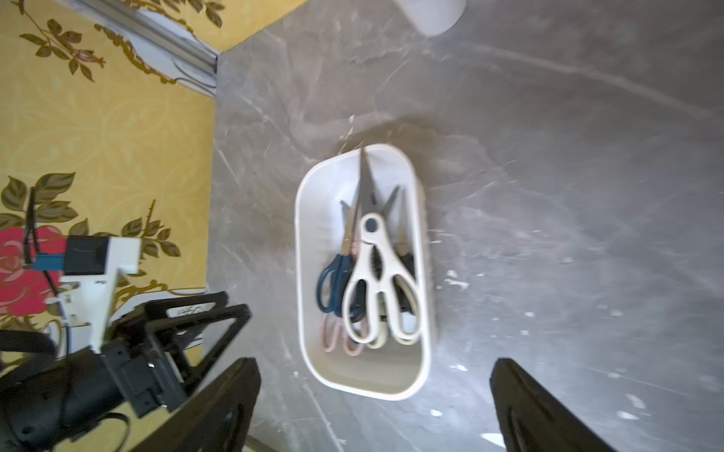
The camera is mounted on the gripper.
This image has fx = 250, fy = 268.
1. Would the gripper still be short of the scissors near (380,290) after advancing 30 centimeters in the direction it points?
No
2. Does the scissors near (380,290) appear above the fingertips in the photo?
Yes
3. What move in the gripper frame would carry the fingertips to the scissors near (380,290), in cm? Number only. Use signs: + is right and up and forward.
[1.3, -9.2, 15.4]
